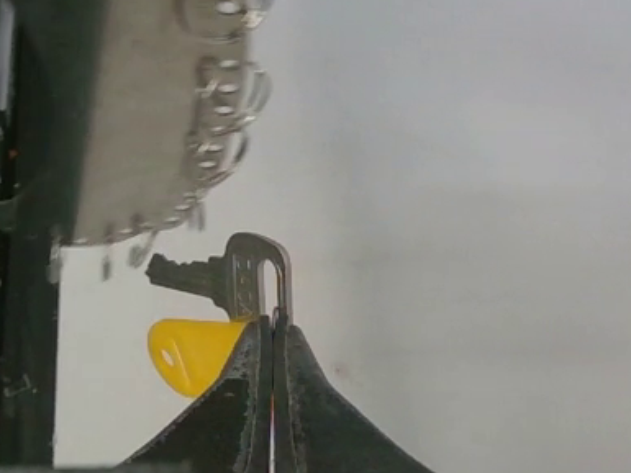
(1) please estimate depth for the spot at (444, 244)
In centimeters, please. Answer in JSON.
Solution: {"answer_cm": 48.5}
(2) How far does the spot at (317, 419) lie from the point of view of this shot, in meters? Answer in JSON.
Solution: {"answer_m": 0.092}
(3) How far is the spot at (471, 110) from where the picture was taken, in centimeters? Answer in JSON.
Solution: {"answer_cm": 55.2}
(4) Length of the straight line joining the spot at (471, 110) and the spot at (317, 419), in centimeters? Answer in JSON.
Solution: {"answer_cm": 49.0}
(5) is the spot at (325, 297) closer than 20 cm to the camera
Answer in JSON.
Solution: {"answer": false}
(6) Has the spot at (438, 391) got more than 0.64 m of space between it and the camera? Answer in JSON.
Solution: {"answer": false}
